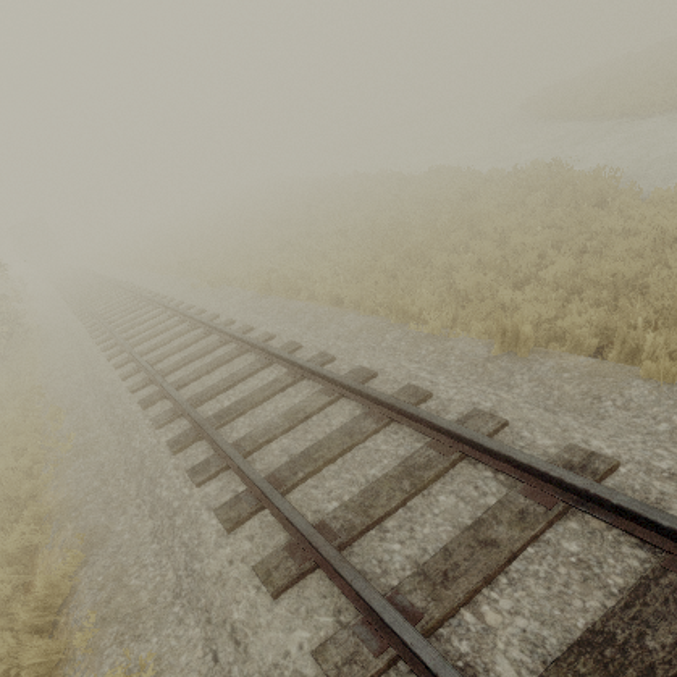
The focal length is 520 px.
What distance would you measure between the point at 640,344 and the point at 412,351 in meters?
2.56

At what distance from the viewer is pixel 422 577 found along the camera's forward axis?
3.41 m

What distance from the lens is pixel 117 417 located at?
811 centimetres

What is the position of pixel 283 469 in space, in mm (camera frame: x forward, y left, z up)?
(5057, 559, -1303)

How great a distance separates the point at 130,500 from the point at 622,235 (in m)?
8.64

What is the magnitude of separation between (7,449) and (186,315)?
4.68 metres

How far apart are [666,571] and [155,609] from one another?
3.68 meters

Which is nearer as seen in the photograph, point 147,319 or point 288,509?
point 288,509

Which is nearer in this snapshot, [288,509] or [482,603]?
[482,603]

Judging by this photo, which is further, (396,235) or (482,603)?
(396,235)

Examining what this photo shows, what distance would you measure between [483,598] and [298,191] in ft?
101

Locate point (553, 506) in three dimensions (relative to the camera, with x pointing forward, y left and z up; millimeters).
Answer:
(3620, -1460, -1158)

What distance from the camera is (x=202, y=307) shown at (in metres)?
12.7

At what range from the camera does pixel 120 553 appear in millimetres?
4983

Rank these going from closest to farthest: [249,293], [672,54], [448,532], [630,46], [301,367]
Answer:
1. [448,532]
2. [301,367]
3. [249,293]
4. [672,54]
5. [630,46]

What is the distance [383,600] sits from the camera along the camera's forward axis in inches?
123

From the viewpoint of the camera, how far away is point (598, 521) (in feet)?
11.4

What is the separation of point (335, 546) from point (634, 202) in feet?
29.0

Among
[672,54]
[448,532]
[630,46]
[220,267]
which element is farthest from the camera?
[630,46]

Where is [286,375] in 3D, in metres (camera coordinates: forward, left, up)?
(7.09, 0.74, -0.52)

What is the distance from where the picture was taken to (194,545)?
14.9ft

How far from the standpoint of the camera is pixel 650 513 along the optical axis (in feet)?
10.3
